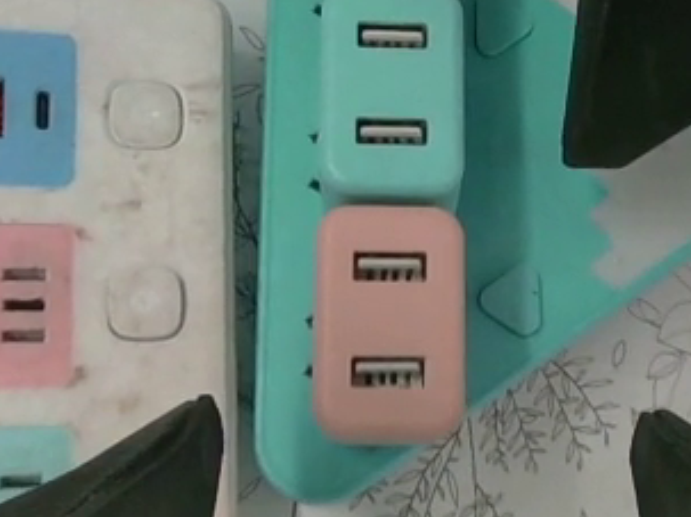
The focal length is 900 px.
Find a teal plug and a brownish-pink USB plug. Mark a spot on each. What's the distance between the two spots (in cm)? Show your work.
Teal plug: at (393, 53), depth ≈ 16.1 cm
Brownish-pink USB plug: at (393, 260), depth ≈ 15.5 cm
Gap across the image ≈ 3.8 cm
Depth gap = 16.1 - 15.5 = 0.6 cm
Straight-line distance = sqrt(gap across the image^2 + depth gap^2) = sqrt(3.8^2 + 0.6^2) = 3.8 cm
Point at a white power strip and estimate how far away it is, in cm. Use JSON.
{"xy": [33, 265], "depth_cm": 18.4}
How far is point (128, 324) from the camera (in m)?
0.186
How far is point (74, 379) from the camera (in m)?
0.183
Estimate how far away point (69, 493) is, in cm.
10.2
